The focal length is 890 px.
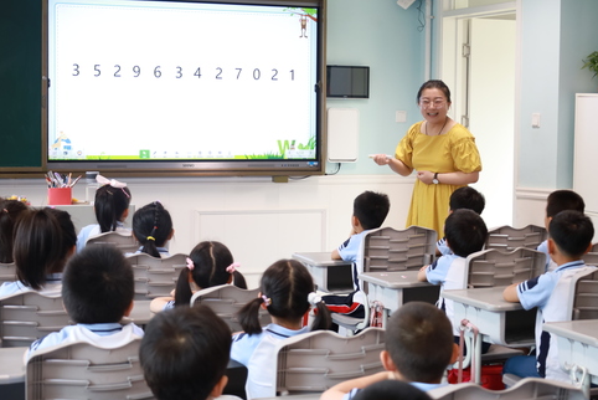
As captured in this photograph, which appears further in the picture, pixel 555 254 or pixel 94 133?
pixel 94 133

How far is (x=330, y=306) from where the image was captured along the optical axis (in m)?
4.73

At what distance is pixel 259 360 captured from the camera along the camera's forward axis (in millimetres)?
2652

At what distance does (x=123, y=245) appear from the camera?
4.54 meters

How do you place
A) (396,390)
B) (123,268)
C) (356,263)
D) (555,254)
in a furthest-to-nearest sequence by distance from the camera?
(356,263), (555,254), (123,268), (396,390)

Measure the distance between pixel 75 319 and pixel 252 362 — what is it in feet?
1.75

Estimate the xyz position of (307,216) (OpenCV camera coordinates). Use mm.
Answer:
(71, 147, 7834)

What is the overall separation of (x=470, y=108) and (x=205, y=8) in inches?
101

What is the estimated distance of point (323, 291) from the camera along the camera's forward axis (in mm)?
4923

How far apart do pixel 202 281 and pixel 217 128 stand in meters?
4.07

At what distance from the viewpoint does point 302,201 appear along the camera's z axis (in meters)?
7.81

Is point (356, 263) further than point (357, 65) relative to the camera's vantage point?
No

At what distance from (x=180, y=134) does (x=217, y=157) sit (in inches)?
14.2

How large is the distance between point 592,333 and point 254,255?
4880 millimetres

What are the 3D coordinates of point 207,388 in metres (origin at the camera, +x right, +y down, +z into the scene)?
(-0.19, 0.40, 1.91)

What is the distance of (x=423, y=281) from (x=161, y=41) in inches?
152

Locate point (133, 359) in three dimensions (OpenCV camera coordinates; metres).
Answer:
(-0.45, 0.43, 2.42)

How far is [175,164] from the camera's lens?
7303 mm

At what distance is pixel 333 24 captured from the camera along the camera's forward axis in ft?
25.7

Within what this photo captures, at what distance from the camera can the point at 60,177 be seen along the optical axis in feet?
21.0

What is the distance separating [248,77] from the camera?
748 cm

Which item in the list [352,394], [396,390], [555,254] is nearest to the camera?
[396,390]
